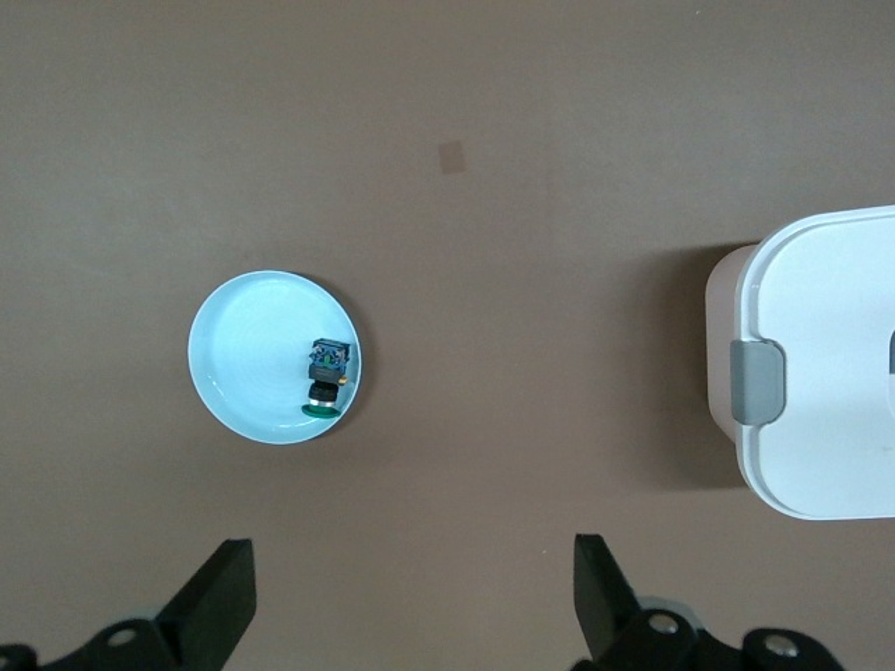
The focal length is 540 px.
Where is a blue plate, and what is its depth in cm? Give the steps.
Location: (256, 329)
Opposite edges: (215, 416), (334, 297)
Apparent span = √((334 - 215)² + (416 - 297)²) = 168 px
Physical span ≈ 18.6 cm
Distance = focal length · physical span / apparent span = 540 · 18.6 / 168 = 59.8 cm
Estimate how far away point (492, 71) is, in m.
0.526
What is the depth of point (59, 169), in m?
0.566
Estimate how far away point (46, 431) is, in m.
0.615
